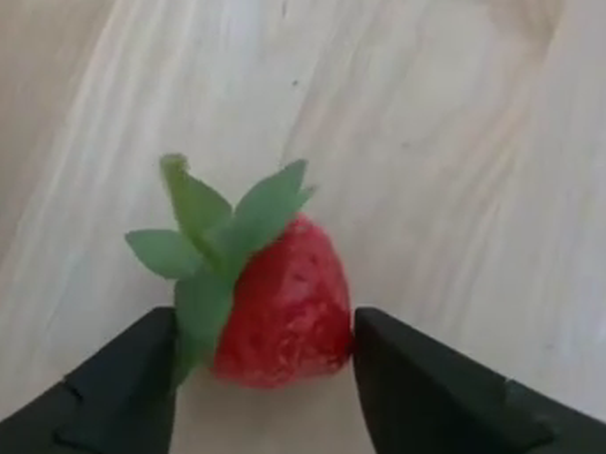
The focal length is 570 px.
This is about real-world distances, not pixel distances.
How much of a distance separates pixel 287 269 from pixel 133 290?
0.03 meters

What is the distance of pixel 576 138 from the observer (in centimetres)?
13.1

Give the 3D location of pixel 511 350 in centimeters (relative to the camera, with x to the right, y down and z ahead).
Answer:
(4.2, 2.5, 12.3)

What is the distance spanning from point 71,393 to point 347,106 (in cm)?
8.3

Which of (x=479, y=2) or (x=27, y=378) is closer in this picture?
(x=27, y=378)

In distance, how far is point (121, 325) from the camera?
0.364ft

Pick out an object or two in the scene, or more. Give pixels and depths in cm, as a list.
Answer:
- strawberry (278,297): 9.9 cm

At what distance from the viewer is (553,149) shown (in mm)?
130

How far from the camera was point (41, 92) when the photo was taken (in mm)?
114

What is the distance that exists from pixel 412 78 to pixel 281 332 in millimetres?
64

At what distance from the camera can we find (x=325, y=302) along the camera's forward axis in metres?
0.10

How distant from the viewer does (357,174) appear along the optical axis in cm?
12.3

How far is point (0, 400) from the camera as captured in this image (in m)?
0.10

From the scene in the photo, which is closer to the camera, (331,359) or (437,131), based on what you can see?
(331,359)

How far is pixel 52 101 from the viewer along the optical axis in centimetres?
11.4

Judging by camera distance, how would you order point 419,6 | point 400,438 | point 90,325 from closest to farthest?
point 400,438 < point 90,325 < point 419,6

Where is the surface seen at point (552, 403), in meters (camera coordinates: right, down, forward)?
(0.029, 0.021, 0.072)

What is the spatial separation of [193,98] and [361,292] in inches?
2.10
